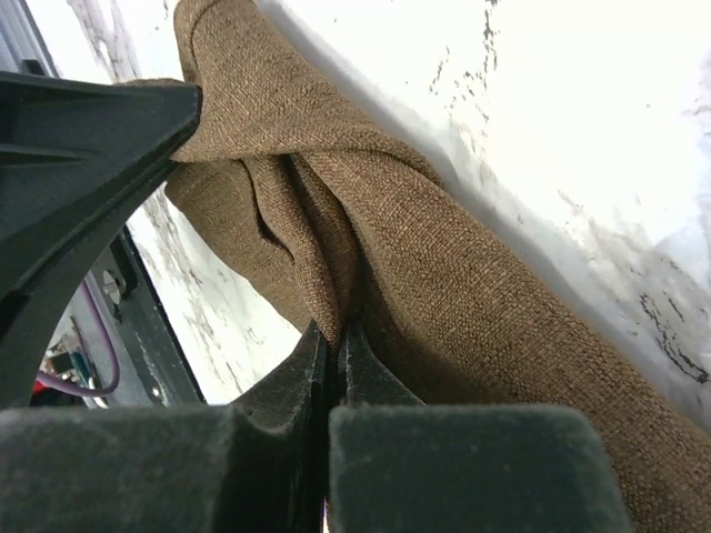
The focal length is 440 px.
[INFO] spatial distance the twisted napkin located at column 467, row 267 to the spot at column 233, row 297: 157 mm
[INFO] lens-to-twisted napkin located at column 467, row 267 distance: 103 mm
[INFO] camera-to-spot at column 660, row 440 distance: 89 mm
[INFO] depth to the spot at column 621, row 472: 94 mm
